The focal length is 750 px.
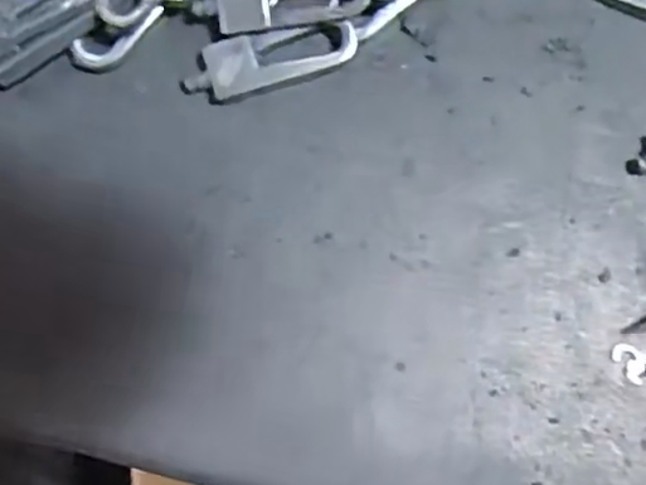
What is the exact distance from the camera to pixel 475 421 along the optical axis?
187mm

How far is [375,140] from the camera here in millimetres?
195

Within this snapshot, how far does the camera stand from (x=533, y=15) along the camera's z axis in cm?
19.9

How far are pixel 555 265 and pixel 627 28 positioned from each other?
0.07 m

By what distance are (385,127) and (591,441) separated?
9.4cm

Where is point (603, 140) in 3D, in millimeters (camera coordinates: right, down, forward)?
(74, -27, 195)

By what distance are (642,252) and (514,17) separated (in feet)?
0.23

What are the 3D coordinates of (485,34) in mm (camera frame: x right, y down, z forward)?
(44, -56, 198)

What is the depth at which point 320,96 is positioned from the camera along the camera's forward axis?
0.20 m

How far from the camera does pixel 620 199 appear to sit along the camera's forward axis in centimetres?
19.4

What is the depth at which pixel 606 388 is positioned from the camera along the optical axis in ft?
0.62

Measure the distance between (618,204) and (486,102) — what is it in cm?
4.4

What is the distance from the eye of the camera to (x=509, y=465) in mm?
186

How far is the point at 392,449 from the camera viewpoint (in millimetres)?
186

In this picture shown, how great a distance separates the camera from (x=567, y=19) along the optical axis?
0.655 ft

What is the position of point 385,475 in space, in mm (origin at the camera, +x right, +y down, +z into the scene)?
(16, 57, 186)

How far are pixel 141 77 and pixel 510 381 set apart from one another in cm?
12.1

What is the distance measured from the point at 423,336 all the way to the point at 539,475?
0.143 ft
